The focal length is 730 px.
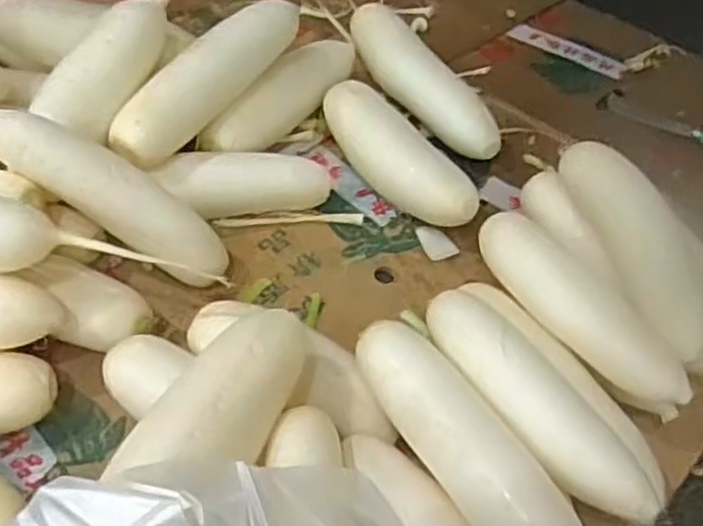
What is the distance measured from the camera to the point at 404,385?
517 millimetres

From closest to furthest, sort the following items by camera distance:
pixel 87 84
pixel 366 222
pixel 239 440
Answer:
pixel 239 440
pixel 87 84
pixel 366 222

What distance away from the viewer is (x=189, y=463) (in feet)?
1.448

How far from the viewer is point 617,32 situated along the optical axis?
97.8 centimetres

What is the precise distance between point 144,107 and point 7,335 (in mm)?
229

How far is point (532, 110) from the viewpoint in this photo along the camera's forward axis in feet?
2.889

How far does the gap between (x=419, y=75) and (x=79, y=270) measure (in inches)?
16.59

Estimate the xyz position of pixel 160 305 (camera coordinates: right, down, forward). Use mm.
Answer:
(-175, 39, 675)

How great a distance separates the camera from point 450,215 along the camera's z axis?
686mm

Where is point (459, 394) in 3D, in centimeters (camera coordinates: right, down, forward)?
(7.6, 9.3, 51.4)

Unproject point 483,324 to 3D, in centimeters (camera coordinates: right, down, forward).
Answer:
(9.7, 4.5, 53.4)

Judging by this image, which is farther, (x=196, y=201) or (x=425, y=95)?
(x=425, y=95)

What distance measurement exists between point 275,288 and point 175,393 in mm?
225

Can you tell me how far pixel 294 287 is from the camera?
690mm

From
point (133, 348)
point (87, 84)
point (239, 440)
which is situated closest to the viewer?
point (239, 440)

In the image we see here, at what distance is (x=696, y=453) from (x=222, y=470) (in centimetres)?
38.9

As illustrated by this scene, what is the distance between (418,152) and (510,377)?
27.5 cm

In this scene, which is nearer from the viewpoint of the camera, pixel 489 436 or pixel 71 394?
pixel 489 436

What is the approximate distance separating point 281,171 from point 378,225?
115 mm

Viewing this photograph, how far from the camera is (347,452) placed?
1.680 ft

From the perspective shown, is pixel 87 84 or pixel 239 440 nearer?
pixel 239 440

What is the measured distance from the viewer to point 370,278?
2.297ft

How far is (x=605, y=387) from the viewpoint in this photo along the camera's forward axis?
0.570m
